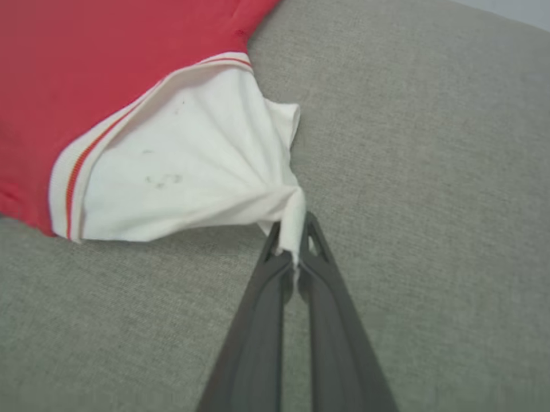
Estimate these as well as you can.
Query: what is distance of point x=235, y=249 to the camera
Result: Around 5.8 inches.
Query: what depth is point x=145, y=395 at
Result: Around 4.8 inches.
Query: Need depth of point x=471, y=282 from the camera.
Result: Around 5.5 inches.
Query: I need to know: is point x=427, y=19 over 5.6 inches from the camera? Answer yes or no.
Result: Yes.
